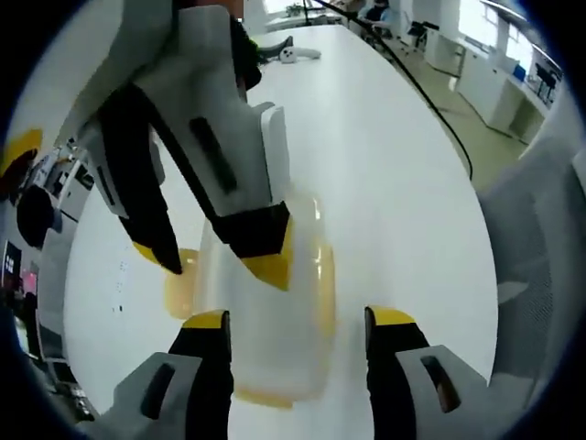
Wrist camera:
How far is the white table located at 393,183 from where the picture was taken, in cm?

23.1 centimetres

Camera distance of the spot at 421,305, in cm?

16.3 centimetres

From the camera's point of view, is the spot at 417,172 more than 14 centimetres away?

yep

does the spot at 415,147 exceed 20 centimetres in distance from the camera

yep

Find the distance between the spot at 394,219 and the camera. Use cm.

21.1 centimetres

Is the spot at 372,227 located more distant from the camera compared to the spot at 289,67?

nope

In this photo, does the spot at 264,208 lie less than 14 centimetres from the point the shot was taken from?

yep

